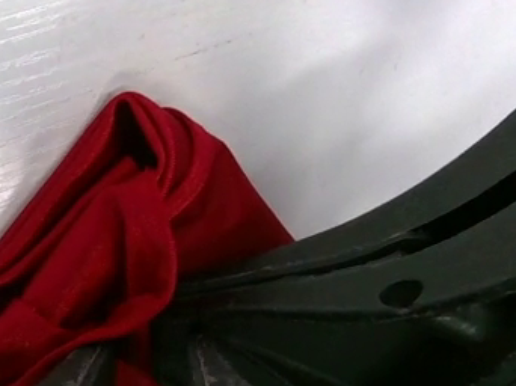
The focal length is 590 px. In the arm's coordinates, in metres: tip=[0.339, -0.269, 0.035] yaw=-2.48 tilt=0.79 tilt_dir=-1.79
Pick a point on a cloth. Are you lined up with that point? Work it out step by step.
Cloth: pixel (150, 204)
Where the gripper would land if lowered straight down: (145, 337)
Error right in the image ≈ 0.003 m
Error up in the image ≈ 0.035 m
Image right, in the arm's axes = (cos(yaw), sin(yaw)) = (cos(-2.48), sin(-2.48)) = (-0.789, -0.614)
Image up, in the arm's axes = (-sin(yaw), cos(yaw)) = (0.614, -0.789)
Move = error right · image right + error up · image up = 0.003 · (-0.789, -0.614) + 0.035 · (0.614, -0.789) = (0.019, -0.029) m
Goal = tip + move = (0.339, -0.269) + (0.019, -0.029) = (0.358, -0.298) m
Distance to move = √(0.019² + (-0.029)²) = 0.035 m
Lined up (within 0.02 m)? 0.035 ≥ 0.02, so no
